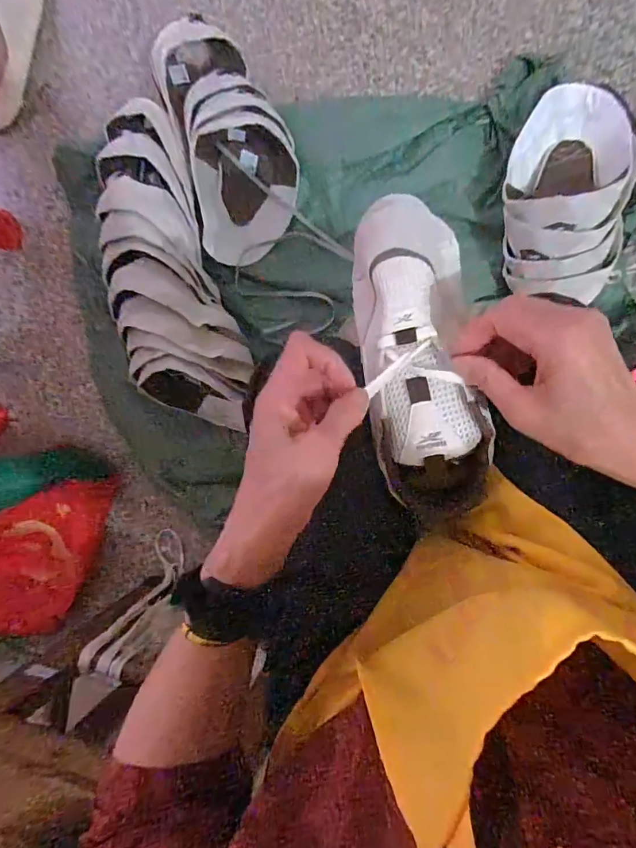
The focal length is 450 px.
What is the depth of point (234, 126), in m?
0.689
